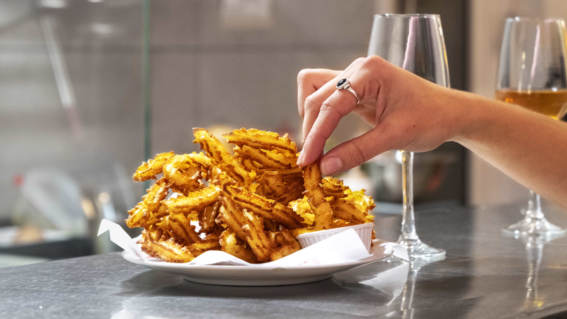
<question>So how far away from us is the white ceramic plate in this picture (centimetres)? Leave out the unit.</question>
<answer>67.7</answer>
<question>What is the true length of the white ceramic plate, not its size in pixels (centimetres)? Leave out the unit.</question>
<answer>19.9</answer>
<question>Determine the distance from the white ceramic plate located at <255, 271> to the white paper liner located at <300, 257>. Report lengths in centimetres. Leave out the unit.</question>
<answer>3.7</answer>
